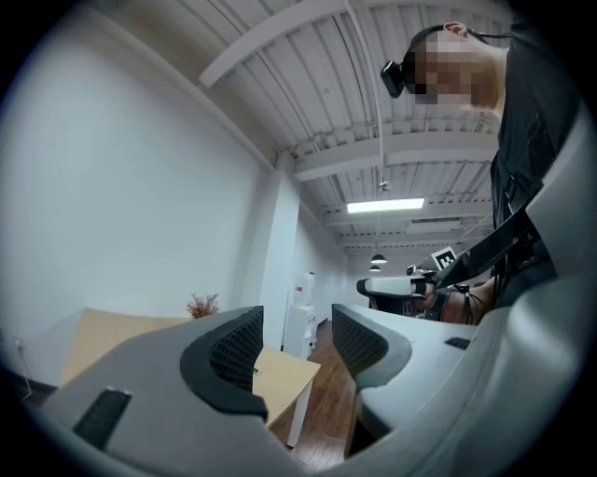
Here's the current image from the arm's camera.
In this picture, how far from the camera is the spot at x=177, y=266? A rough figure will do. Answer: about 0.9 metres
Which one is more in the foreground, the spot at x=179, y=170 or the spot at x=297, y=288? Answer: the spot at x=179, y=170
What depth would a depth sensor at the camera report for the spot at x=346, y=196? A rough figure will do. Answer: about 2.9 metres
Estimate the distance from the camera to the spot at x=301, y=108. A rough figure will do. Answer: about 1.3 metres
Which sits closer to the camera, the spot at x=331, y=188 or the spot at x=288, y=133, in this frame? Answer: the spot at x=288, y=133
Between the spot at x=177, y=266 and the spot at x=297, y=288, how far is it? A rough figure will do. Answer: about 1.5 metres
